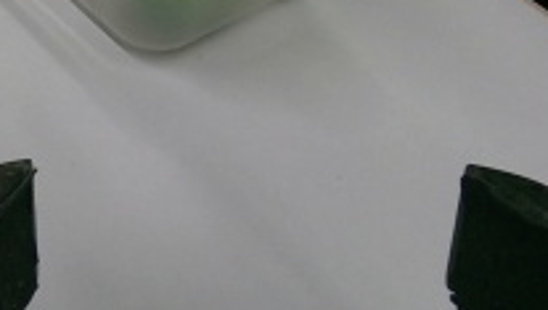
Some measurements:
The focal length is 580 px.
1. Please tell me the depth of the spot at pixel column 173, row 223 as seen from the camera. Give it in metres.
Depth: 0.198 m.
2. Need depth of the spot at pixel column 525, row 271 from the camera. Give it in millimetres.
Around 86 mm.
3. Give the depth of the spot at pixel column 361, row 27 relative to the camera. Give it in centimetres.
The spot at pixel column 361, row 27 sits about 32.1 cm away.
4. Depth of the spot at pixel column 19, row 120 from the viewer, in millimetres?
Roughly 200 mm from the viewpoint.
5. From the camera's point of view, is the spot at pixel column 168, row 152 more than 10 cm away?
Yep.
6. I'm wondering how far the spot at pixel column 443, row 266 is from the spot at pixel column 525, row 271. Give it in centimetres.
Straight line: 15.4 cm.
